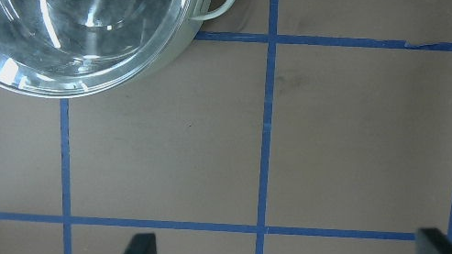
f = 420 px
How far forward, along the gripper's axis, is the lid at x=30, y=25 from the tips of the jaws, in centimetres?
26.3 centimetres
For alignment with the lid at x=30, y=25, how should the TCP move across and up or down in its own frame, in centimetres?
22.9 centimetres to the left, then 9.0 centimetres up
